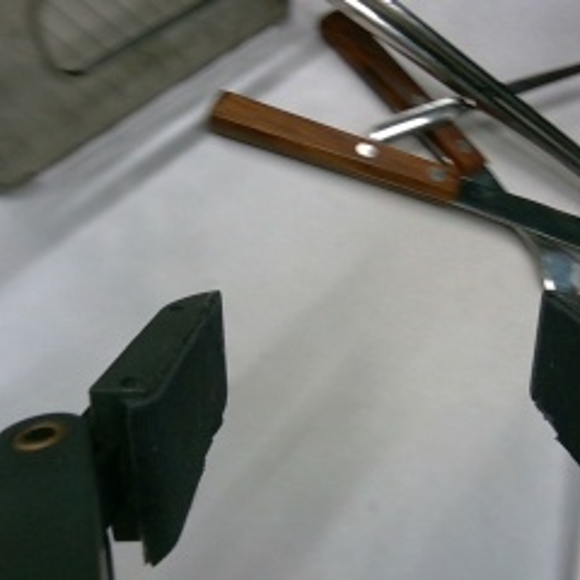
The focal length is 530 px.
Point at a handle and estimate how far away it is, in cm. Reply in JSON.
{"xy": [254, 124], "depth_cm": 19.2}
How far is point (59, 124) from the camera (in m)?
0.170
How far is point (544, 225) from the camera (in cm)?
19.6
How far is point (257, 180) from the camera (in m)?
0.195
